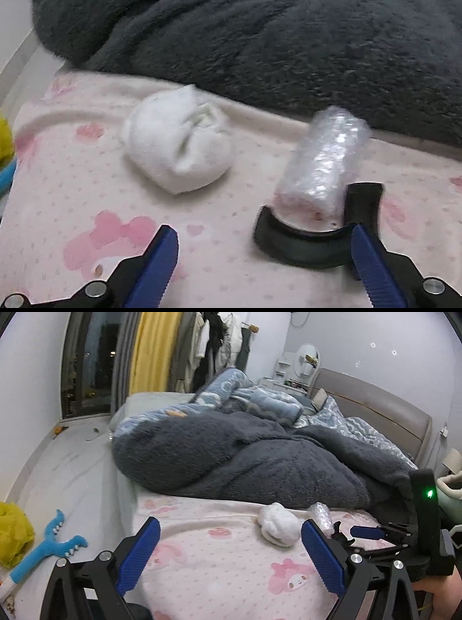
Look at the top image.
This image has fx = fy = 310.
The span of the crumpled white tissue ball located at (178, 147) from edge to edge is 64 mm.
